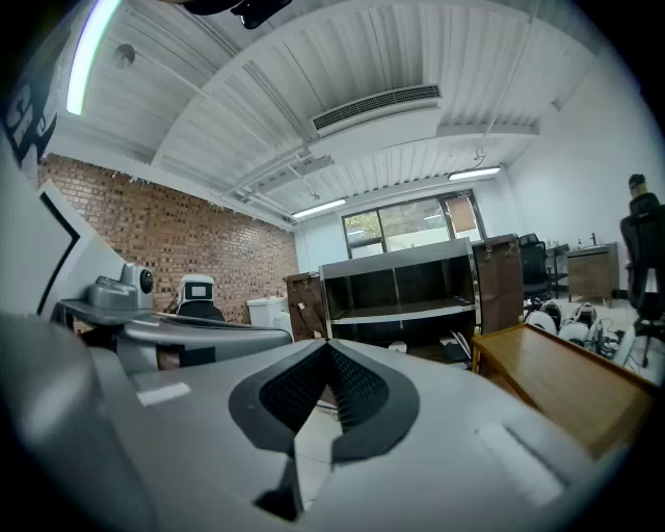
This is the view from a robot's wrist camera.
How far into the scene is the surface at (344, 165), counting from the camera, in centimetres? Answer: I'd estimate 248.9 cm.
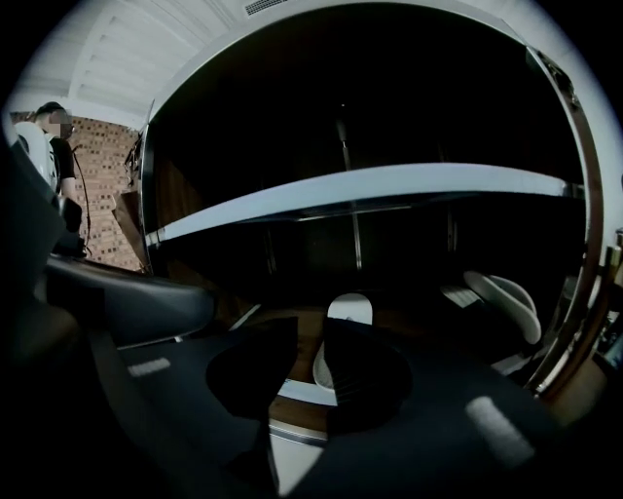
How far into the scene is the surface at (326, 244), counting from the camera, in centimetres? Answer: I'd estimate 53.7 cm.
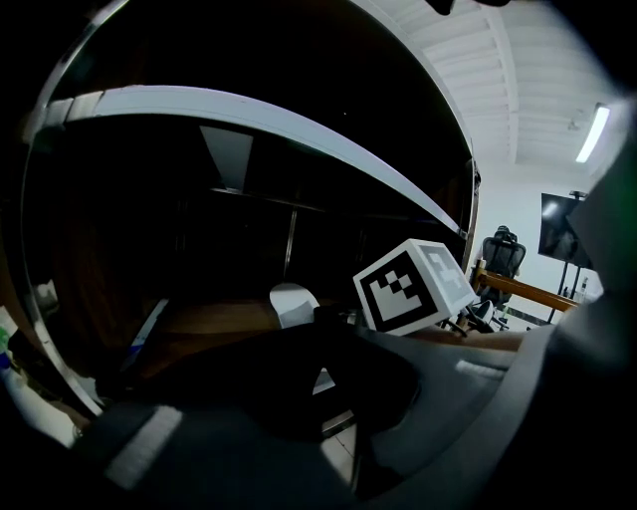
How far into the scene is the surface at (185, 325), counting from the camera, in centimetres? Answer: I'd estimate 21.6 cm.
